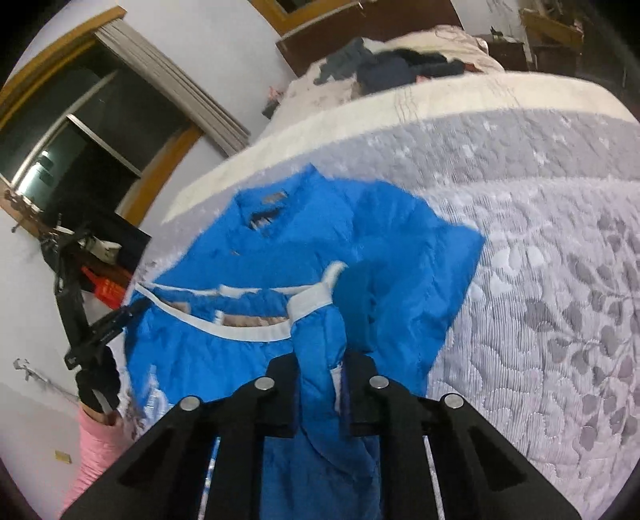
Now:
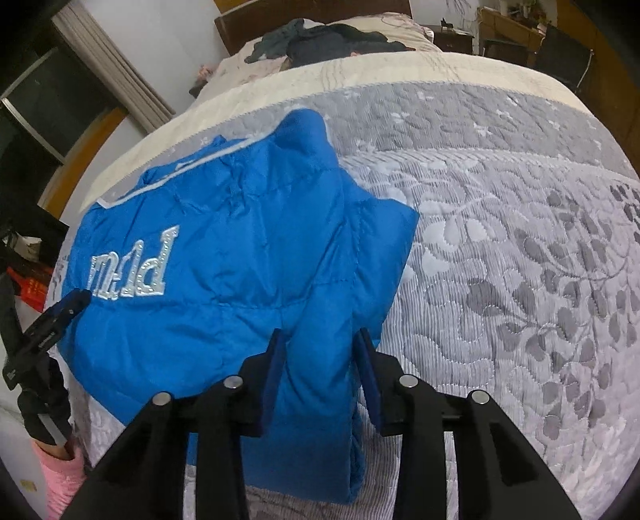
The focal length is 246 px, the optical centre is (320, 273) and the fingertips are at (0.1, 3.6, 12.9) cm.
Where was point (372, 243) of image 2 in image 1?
[446, 259]
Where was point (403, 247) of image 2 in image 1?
[470, 264]
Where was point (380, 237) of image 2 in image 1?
[453, 254]
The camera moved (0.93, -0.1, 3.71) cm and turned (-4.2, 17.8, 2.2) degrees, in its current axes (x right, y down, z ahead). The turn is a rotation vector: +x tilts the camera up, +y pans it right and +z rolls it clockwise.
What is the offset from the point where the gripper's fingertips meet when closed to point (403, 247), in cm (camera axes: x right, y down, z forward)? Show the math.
Match in image 1: (470, 264)
Lens distortion: too large to triangulate
Depth by eye ≈ 12.8 cm
Right of the camera ≈ 4.5 cm
Down from the camera ≈ -1.5 cm
From the fingertips = (right, down, depth) - fingertips = (4.5, -1.5, 12.8) - (0.1, 3.6, 12.9) = (4.4, -5.1, -0.1) cm
If I closed now, would that point be between the fingertips? no
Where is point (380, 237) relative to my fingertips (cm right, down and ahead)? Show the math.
Match in image 1: (453, 254)
Lens distortion: too large to triangulate
Depth by eye ≈ 12.3 cm
Right of the camera = (x - centre x) * depth / focal length = (380 - 320) * 12.3 / 246 = 3.0 cm
Down from the camera = (y - centre y) * depth / focal length = (237 - 273) * 12.3 / 246 = -1.8 cm
From the fingertips = (right, down, depth) - fingertips = (3.0, -1.8, 12.3) - (0.1, 3.6, 12.9) = (2.9, -5.4, -0.6) cm
If I closed now, would that point be between the fingertips? no
